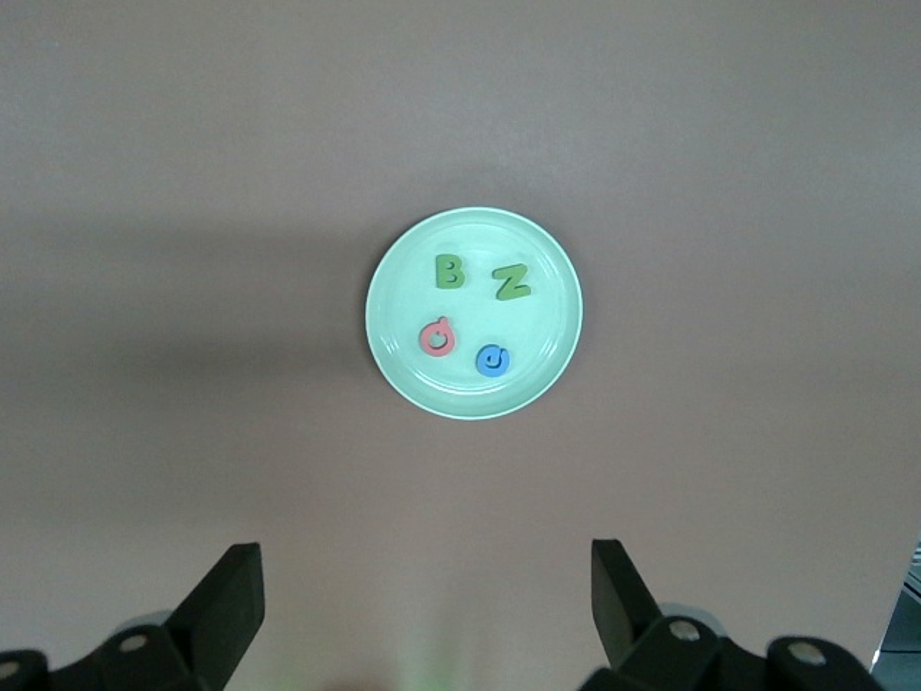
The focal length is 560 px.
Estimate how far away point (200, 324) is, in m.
0.51
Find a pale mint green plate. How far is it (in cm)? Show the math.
Pixel: (523, 315)
Edge pixels: (397, 390), (550, 237)
Size in pixels = sqrt((550 - 397)**2 + (390 - 237)**2) = 216 px
Actual size ~ 19.8 cm
Distance = focal length * actual size / size in pixels = 560 * 19.8 / 216 = 51.3 cm
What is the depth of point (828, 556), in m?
0.65
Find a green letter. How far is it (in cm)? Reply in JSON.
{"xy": [513, 288], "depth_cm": 52.1}
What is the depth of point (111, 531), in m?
0.56
